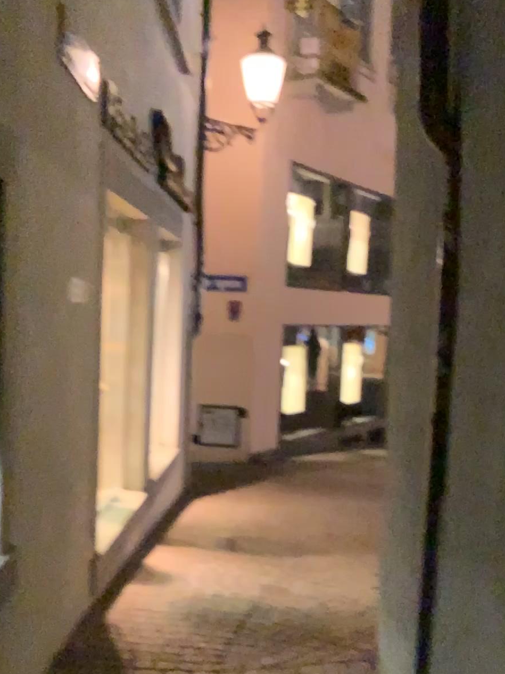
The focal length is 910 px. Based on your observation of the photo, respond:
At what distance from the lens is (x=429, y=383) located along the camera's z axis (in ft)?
10.1

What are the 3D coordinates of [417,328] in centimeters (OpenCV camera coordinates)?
(57, -3, 320)

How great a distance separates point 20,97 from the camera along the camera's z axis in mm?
3092

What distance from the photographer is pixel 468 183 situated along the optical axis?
2.78 meters

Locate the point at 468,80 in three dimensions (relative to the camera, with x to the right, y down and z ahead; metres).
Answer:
(0.64, -0.75, 2.76)

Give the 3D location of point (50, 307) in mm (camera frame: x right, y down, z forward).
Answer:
(-815, -121, 3666)

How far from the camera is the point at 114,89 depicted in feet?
16.4

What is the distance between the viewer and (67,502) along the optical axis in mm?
4134

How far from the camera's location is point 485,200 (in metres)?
2.65

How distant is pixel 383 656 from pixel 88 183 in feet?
8.65

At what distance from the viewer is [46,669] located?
11.8 ft

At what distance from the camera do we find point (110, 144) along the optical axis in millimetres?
4995

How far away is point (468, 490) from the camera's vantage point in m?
2.74
